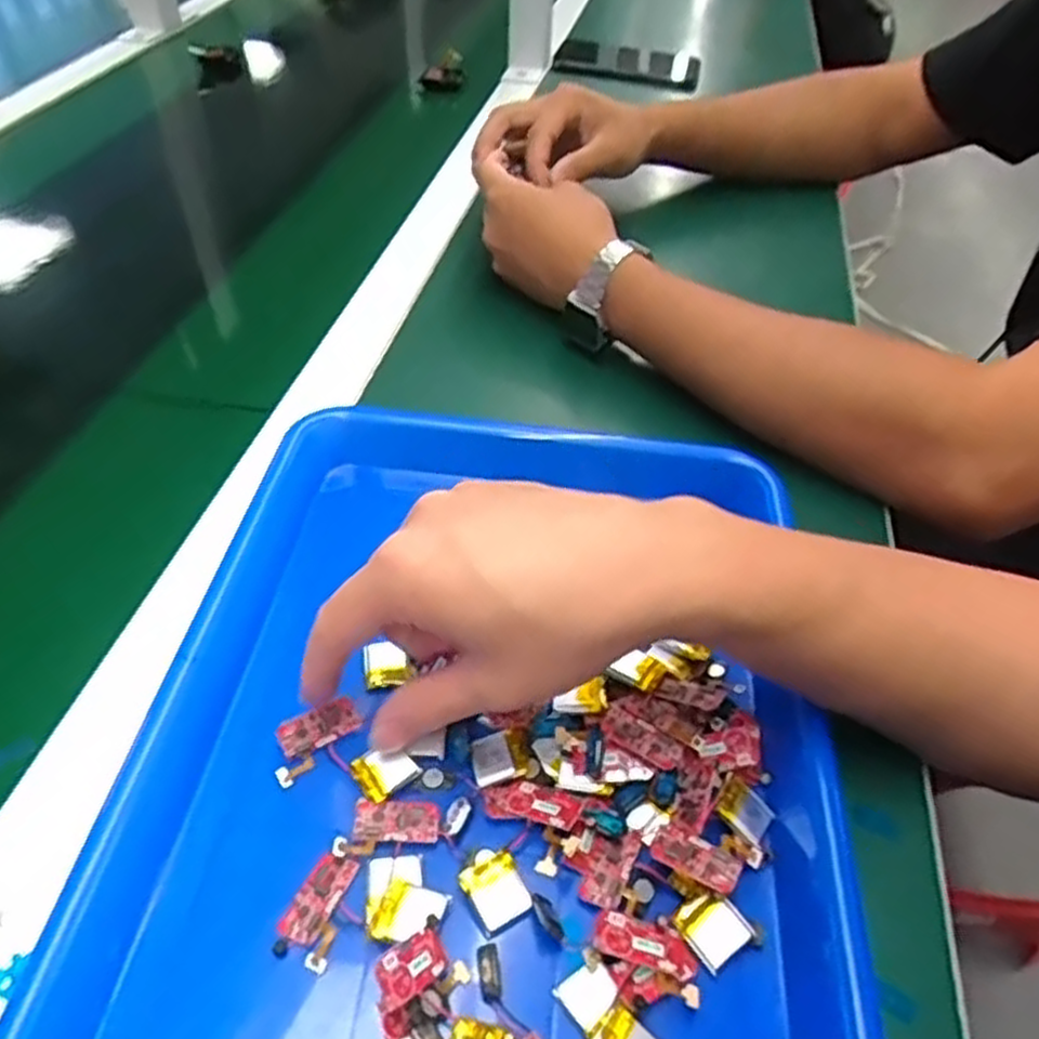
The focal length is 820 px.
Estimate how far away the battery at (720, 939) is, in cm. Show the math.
Endpoints: (685, 903), (733, 957)
True span ~ 2.4 cm
Span in pixels = sqrt((733 - 685)**2 + (957 - 903)**2) = 72 px
Depth = focal length * true span / span in pixels = 820 * 2.4 / 72 = 27.3 cm
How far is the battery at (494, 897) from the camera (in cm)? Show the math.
Endpoints: (476, 854), (514, 922)
True span ~ 2.7 cm
Span in pixels = sqrt((514 - 476)**2 + (922 - 854)**2) = 78 px
Depth = focal length * true span / span in pixels = 820 * 2.7 / 78 = 28.4 cm
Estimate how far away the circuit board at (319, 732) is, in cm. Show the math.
Endpoints: (278, 745), (357, 711)
True span ~ 3.3 cm
Span in pixels = sqrt((357 - 278)**2 + (745 - 711)**2) = 86 px
Depth = focal length * true span / span in pixels = 820 * 3.3 / 86 = 31.5 cm
